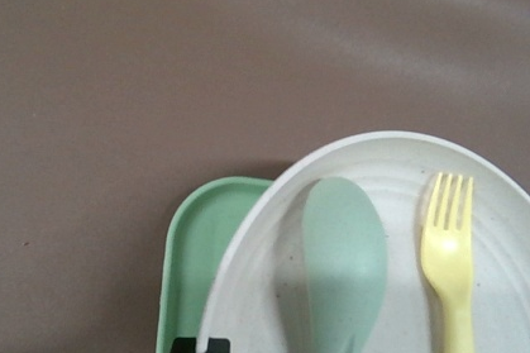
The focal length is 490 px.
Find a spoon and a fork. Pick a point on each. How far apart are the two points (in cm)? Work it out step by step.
Spoon: at (344, 233), depth ≈ 17.9 cm
Fork: at (445, 258), depth ≈ 19.4 cm
Difference in the image plane ≈ 4.5 cm
Depth difference = 19.4 - 17.9 = 1.5 cm
Straight-line distance = sqrt(difference in the image plane^2 + depth difference^2) = sqrt(4.5^2 + 1.5^2) = 4.7 cm
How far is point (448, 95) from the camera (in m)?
0.282
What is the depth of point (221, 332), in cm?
16.2
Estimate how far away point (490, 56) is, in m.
0.293
